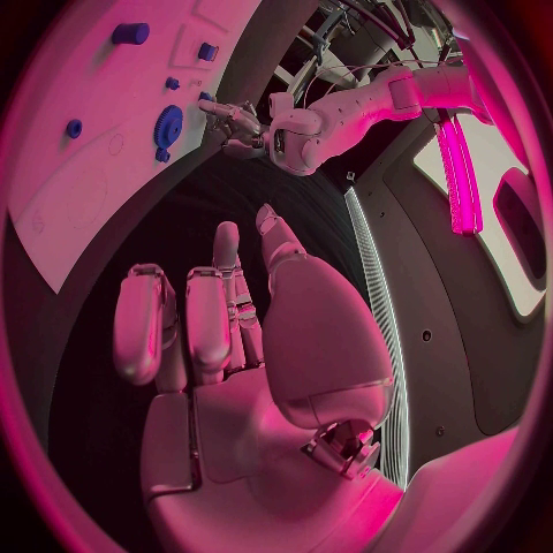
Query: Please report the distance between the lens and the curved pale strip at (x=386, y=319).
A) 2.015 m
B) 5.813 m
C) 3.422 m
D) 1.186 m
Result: D
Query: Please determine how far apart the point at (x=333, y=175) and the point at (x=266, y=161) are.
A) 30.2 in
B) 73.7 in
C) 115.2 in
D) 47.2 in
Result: B
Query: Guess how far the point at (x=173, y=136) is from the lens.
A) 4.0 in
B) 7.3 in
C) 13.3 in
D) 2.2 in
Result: B
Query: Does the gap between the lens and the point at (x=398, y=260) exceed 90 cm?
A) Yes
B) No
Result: A
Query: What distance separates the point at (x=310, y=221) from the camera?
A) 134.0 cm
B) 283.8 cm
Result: A
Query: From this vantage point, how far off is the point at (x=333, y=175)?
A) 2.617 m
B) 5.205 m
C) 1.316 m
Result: A
